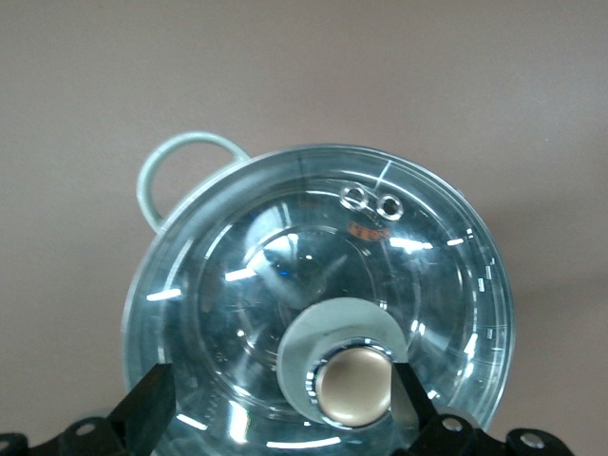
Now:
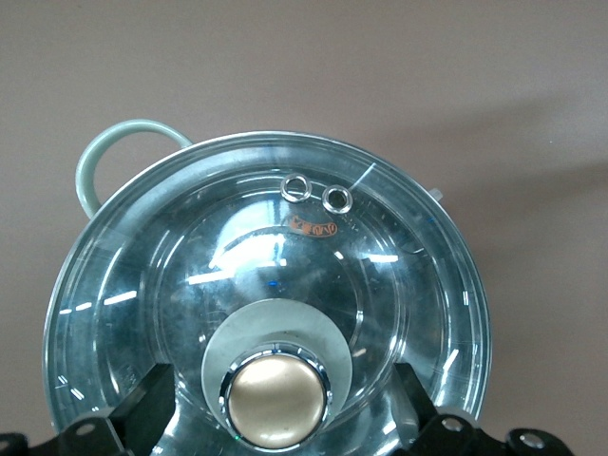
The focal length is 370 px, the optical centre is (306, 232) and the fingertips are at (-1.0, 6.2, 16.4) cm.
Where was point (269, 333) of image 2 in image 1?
[338, 328]
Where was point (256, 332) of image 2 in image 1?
[327, 328]
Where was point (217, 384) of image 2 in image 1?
[299, 376]
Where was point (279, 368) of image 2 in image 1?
[360, 357]
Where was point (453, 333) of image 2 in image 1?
[478, 320]
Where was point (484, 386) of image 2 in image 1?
[507, 367]
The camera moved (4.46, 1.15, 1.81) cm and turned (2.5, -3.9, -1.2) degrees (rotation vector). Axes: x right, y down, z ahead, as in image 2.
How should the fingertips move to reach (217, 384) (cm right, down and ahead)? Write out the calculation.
Same point in image 1: (299, 376)
Lens distortion: small
Corrected for the turn = (299, 376) rotated by (-2.5, 3.9, 1.2) degrees = (321, 395)
Shift in x = 321 − 217 = 104 px
Pixels from centre = 321 − 306 = 15 px
Depth = (focal length × move right − pixels from centre × move ahead) / shift = (370 × 4.46 − 15 × 1.81) / 104 = (1650.2 − 27.15) / 104 = 1623.05 / 104 = 15.6 cm
Right of the camera = (x − centre x) × depth / focal length = (217 − 306) × 15.6 / 370 = -3.8 cm
Down from the camera = (y − centre y) × depth / focal length = (384 − 232) × 15.6 / 370 = 6.4 cm
From the fingertips = (right, down, depth) − fingertips = (-3.8, 6.4, 15.6) − (-1.0, 6.2, 16.4) = (-2.8, 0.2, -0.8) cm
Between the fingers? maybe
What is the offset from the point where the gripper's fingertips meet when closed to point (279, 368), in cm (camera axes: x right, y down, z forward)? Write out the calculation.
Same point in image 1: (360, 357)
Lens distortion: small
Corrected for the turn = (360, 357) rotated by (-2.5, 3.9, 1.2) degrees = (384, 378)
Shift in x = 384 − 279 = 105 px
Pixels from centre = 384 − 306 = 78 px
Depth = (focal length × move right − pixels from centre × move ahead) / shift = (370 × 4.46 − 78 × 1.81) / 105 = (1650.2 − 141.18) / 105 = 1509.02 / 105 = 14.4 cm
Right of the camera = (x − centre x) × depth / focal length = (279 − 306) × 14.4 / 370 = -1.1 cm
Down from the camera = (y − centre y) × depth / focal length = (368 − 232) × 14.4 / 370 = 5.3 cm
From the fingertips = (right, down, depth) − fingertips = (-1.1, 5.3, 14.4) − (-1.0, 6.2, 16.4) = (-0.1, -0.9, -2.0) cm
Between the fingers? maybe
